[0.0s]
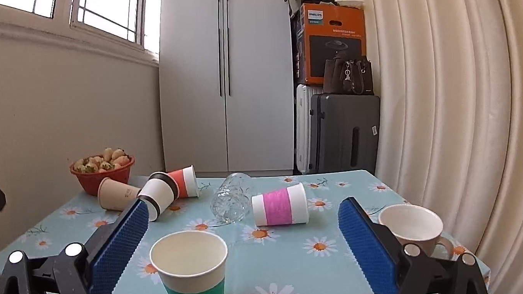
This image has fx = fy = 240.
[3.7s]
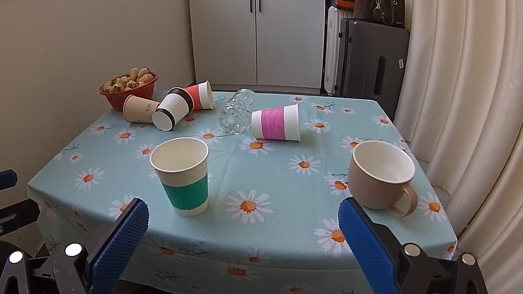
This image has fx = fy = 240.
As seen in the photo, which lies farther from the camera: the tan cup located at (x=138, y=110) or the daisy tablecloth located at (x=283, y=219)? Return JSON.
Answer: {"estimate": "tan cup"}
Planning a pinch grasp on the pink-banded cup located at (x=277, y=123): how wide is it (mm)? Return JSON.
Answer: {"estimate_mm": 61}
